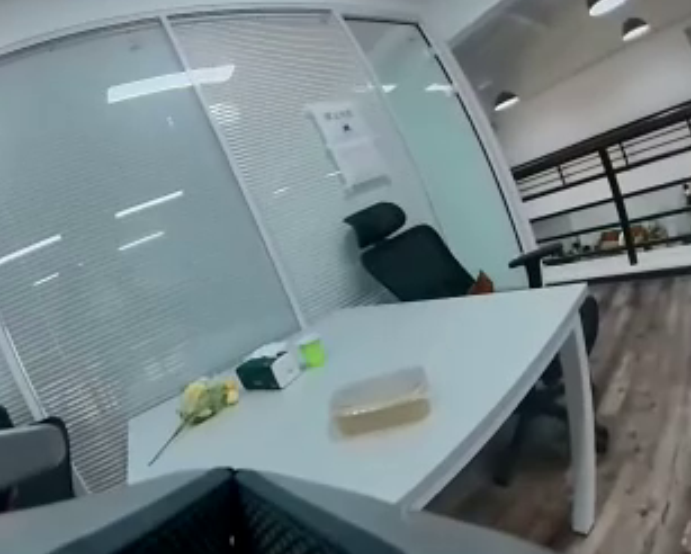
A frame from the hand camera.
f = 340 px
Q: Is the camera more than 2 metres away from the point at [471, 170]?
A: yes
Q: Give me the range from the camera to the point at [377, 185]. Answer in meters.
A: approx. 1.84 metres
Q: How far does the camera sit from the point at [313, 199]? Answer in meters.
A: approx. 1.59 metres
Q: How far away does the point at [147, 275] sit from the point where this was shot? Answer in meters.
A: approx. 1.11 metres
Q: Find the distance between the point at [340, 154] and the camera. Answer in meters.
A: approx. 1.72 metres
